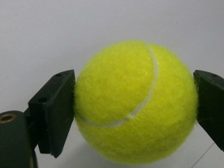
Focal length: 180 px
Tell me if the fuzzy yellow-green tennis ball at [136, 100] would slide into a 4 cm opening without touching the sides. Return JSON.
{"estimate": false}

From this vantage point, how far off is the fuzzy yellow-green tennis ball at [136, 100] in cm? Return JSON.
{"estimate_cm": 8.0}

